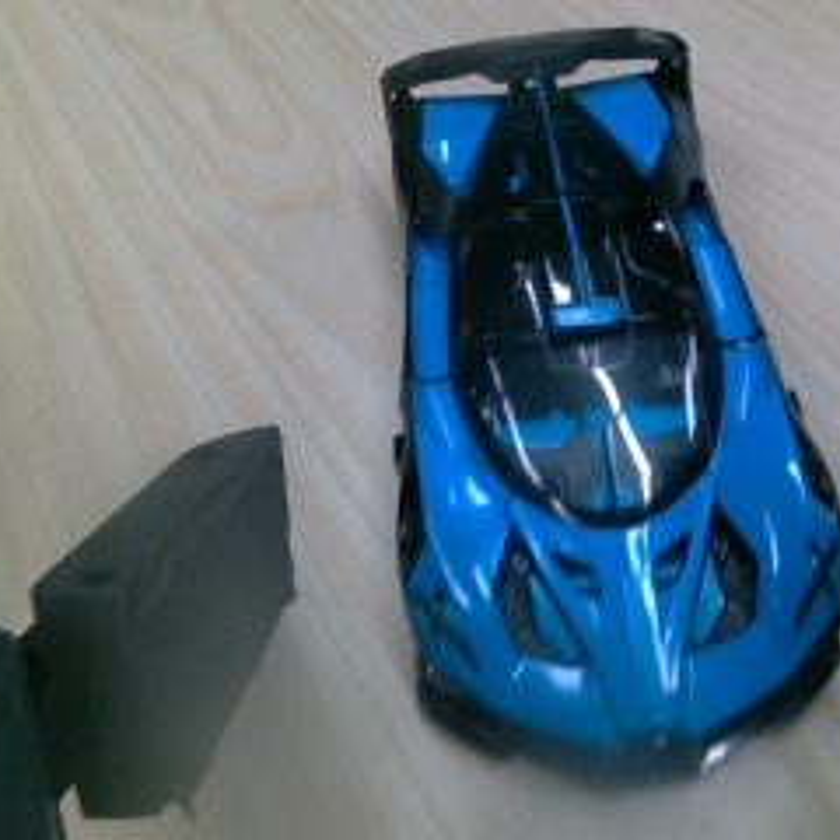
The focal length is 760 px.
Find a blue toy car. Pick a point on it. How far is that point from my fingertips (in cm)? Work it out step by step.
Where the fingertips would meet: at (575, 477), depth ≈ 11.2 cm
Blue toy car: at (624, 551), depth ≈ 11.2 cm
Forward = object depth - fingertip depth = 11.2 - 11.2 = 0.0 cm
Right of the fingertips ≈ 0.7 cm
Down from the fingertips ≈ 1.1 cm
Straight-line distance = √(forward² + right² + down²) = √(0.0² + 0.7² + 1.1²) = 1.3 cm
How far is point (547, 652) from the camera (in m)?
0.108
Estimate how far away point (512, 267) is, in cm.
13.8
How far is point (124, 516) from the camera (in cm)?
7.4
